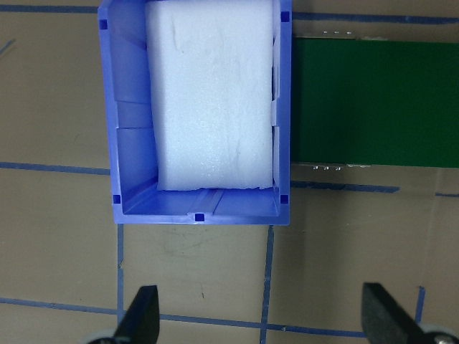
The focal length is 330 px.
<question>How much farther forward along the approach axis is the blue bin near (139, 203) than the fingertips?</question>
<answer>10 inches</answer>
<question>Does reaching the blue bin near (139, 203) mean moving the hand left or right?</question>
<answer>left</answer>
